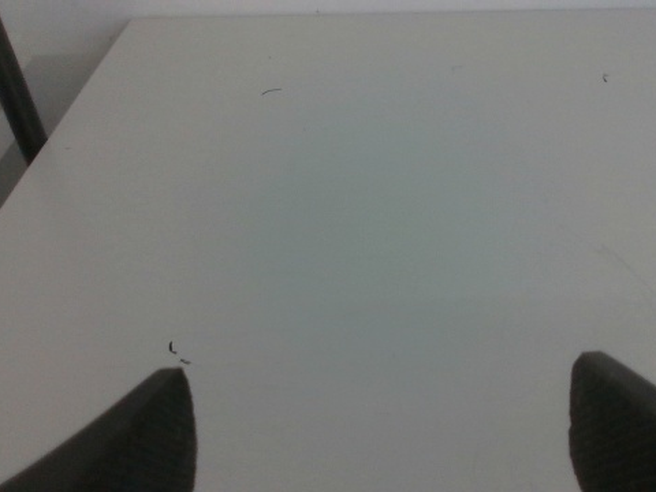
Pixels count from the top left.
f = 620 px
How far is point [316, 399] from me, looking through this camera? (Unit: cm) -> ~25.3 centimetres
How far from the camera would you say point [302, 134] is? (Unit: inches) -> ~16.4 inches
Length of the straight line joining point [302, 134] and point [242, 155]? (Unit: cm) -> ~4.4 centimetres
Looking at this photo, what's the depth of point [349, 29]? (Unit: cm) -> ~55.6 centimetres
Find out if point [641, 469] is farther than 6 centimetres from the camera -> yes
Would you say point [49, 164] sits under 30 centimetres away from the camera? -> no
